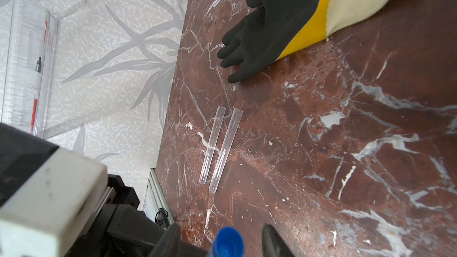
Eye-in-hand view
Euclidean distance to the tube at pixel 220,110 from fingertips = 26 centimetres
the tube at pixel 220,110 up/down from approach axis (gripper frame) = 4 centimetres down
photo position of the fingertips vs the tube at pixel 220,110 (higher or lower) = lower
